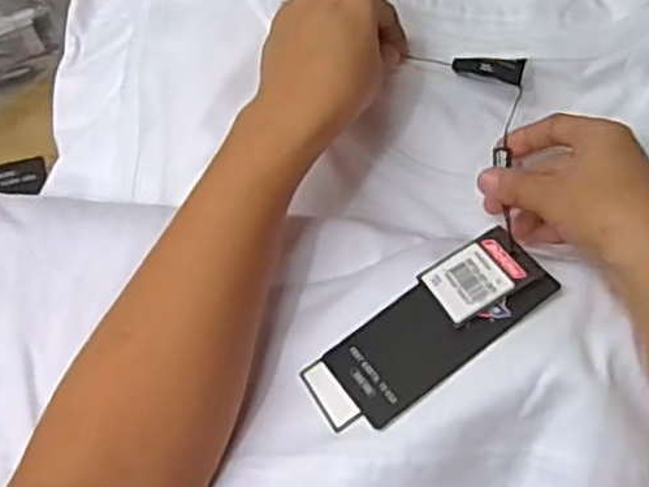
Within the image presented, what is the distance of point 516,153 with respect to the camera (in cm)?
41.9

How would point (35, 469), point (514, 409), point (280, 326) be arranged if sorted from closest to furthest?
point (35, 469), point (514, 409), point (280, 326)

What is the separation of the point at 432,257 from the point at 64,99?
0.802ft

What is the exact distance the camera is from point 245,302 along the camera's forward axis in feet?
1.173

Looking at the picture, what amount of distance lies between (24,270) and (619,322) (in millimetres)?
276

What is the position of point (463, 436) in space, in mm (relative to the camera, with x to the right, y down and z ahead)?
(62, 86, 347)

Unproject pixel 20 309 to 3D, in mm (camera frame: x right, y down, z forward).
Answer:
(-139, 30, 367)

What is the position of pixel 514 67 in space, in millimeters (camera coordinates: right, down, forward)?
(106, -99, 437)

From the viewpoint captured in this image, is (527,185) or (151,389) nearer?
(151,389)

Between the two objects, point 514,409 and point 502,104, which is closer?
point 514,409

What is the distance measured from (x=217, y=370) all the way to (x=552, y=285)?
0.519 feet

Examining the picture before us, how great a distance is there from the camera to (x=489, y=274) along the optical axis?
0.373 m

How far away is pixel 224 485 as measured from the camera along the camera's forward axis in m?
0.350

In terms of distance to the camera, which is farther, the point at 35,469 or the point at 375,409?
the point at 375,409

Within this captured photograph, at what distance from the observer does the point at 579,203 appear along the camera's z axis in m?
0.346

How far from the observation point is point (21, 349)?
0.363 metres

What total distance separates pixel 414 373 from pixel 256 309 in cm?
7.8

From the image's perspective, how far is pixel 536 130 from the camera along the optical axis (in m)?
0.410

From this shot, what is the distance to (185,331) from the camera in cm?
34.0

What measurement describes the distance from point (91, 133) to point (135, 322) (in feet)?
0.530

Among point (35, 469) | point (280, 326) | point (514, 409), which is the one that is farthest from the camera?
point (280, 326)

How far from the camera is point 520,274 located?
36.8cm
